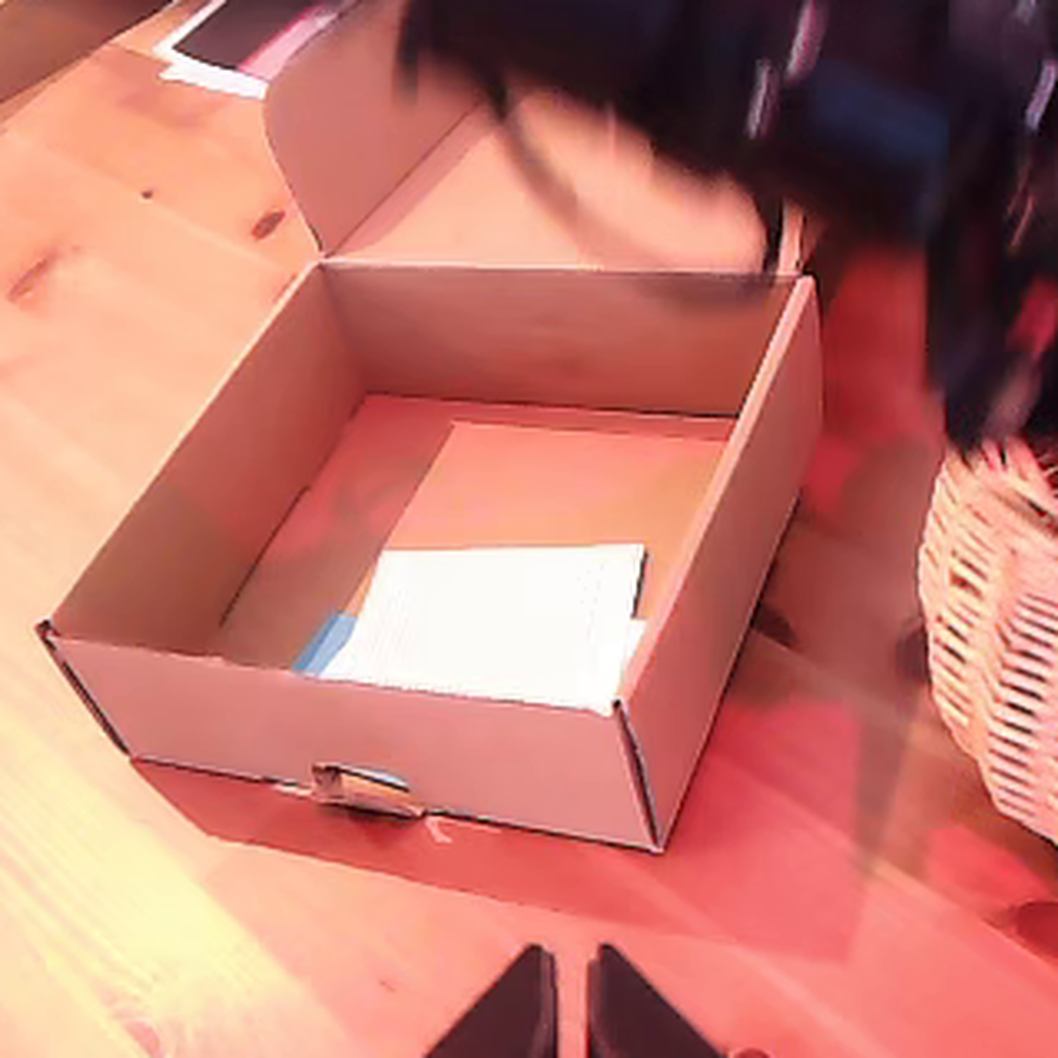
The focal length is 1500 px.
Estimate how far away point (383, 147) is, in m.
0.63
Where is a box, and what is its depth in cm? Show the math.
Position in the image: (475, 379)
Edge pixels: (239, 362), (761, 584)
Size in pixels = sqrt((761 - 239)^2 + (584 - 362)^2) = 567 px
Actual size: about 21.0 cm
Distance from the camera = focal length * actual size / size in pixels = 1500 * 21.0 / 567 = 55.6 cm
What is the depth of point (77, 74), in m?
0.92
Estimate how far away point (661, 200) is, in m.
0.58
